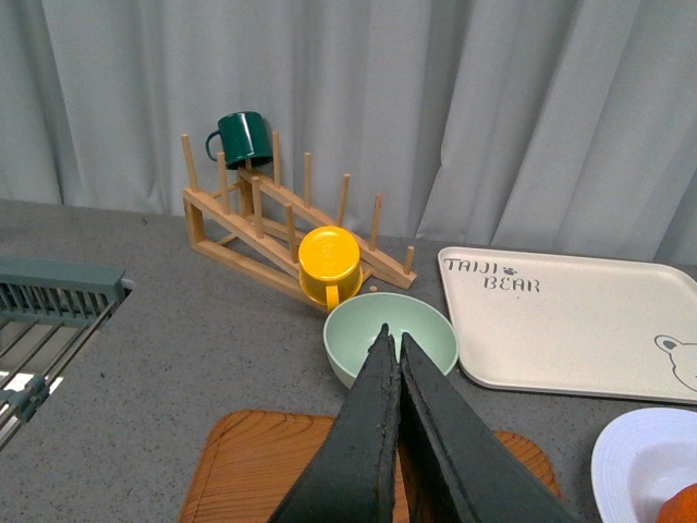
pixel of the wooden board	263,463
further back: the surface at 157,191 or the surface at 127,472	surface at 157,191
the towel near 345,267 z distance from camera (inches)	towel not visible
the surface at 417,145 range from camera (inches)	25.2
